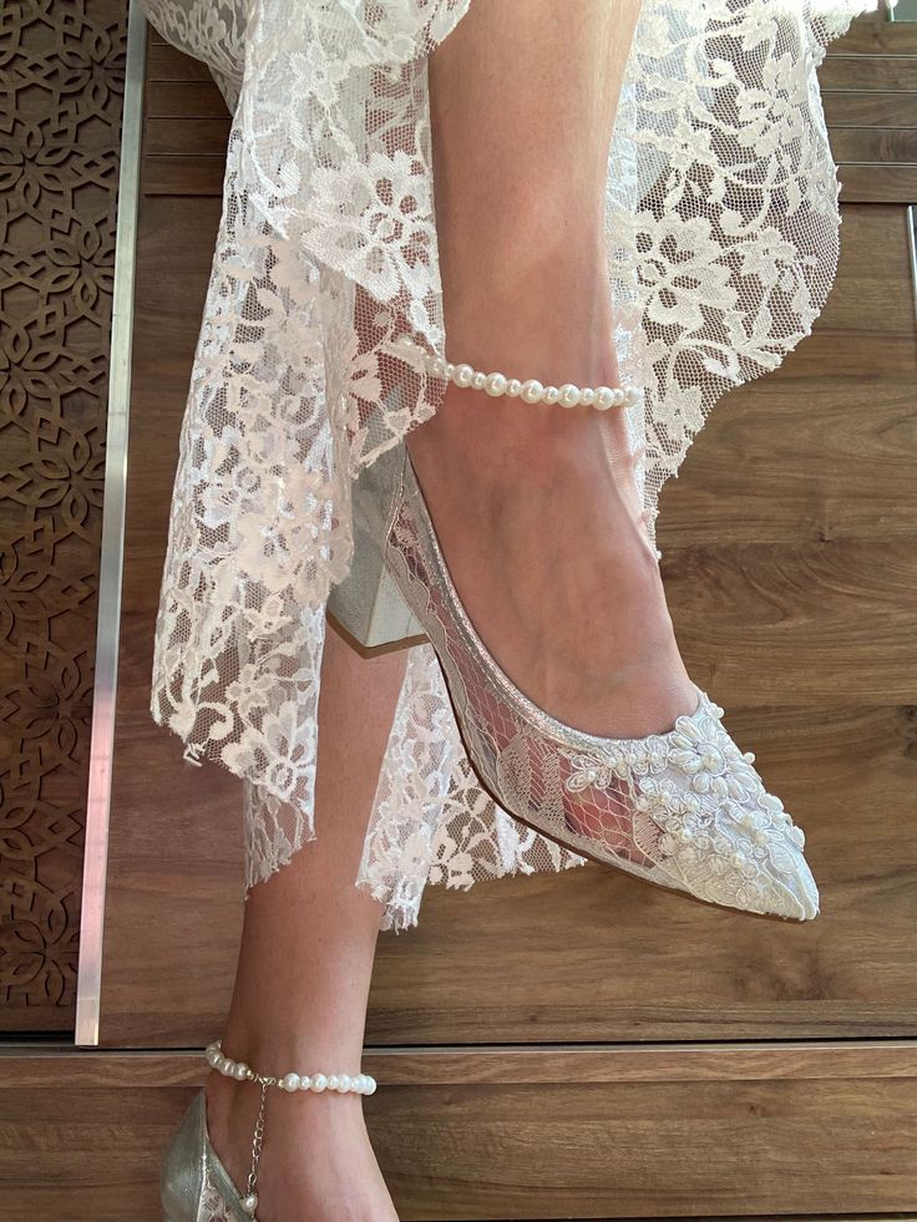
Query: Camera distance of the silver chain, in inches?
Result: Roughly 27.8 inches.
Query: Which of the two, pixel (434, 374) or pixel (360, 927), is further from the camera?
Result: Pixel (360, 927).
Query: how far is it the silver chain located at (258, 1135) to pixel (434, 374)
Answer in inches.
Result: Roughly 13.0 inches.
